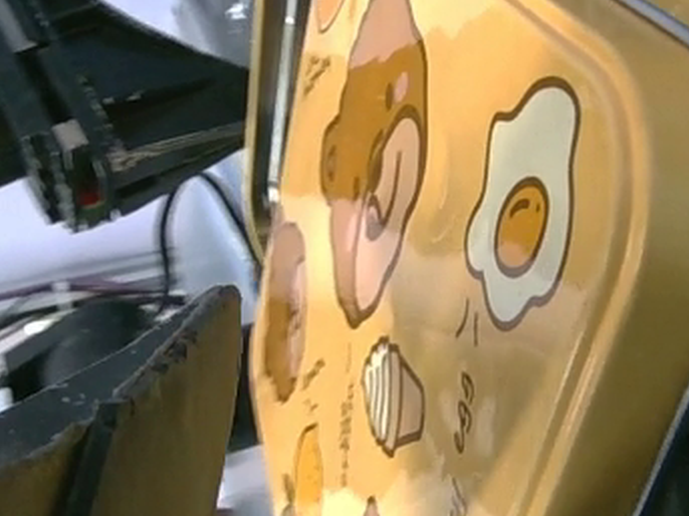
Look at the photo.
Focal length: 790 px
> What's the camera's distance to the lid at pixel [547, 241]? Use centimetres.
The camera is 9.4 cm from the lid at pixel [547, 241].
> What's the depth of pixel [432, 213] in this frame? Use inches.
5.1 in, roughly.
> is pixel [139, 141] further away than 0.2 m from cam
Yep
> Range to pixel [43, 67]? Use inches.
I'd say 10.1 in.
